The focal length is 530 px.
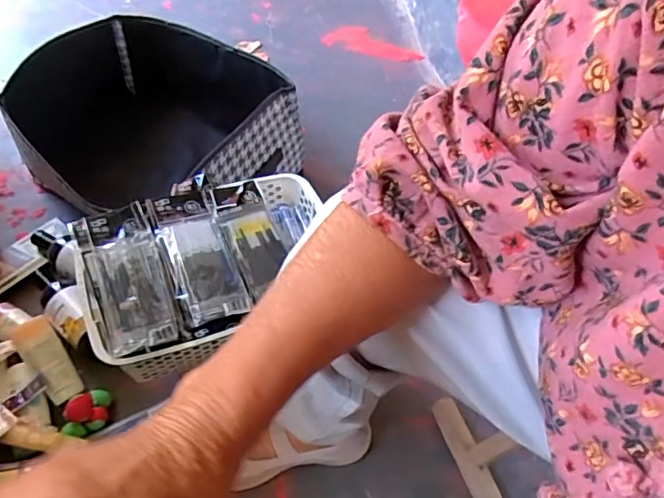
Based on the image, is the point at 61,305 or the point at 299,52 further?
the point at 299,52

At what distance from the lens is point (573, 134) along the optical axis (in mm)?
224

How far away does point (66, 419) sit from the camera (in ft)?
2.292

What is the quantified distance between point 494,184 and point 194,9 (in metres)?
1.350

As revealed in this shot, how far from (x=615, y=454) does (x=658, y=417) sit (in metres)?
0.037

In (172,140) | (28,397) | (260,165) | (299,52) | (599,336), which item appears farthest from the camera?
(299,52)

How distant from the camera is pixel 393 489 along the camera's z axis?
707 millimetres

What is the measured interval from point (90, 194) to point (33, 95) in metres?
0.200

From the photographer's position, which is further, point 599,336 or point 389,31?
point 389,31

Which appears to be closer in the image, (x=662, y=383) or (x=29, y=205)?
(x=662, y=383)

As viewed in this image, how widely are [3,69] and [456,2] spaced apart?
40.19 inches

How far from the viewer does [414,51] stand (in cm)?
132.0

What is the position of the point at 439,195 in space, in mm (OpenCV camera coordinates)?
(56, -28, 275)

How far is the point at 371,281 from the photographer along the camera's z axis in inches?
11.28

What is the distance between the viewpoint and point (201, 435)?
0.747ft

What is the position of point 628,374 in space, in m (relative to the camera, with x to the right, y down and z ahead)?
(0.124, 0.053, 0.222)

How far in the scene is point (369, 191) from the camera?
0.953ft

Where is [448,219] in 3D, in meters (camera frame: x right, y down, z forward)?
(0.061, -0.015, 0.277)

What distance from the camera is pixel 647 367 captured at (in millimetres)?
213

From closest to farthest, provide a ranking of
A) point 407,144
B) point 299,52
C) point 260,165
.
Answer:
point 407,144, point 260,165, point 299,52

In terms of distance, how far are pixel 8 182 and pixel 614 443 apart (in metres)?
1.025

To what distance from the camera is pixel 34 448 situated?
0.673 meters

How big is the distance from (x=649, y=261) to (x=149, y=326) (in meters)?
0.461
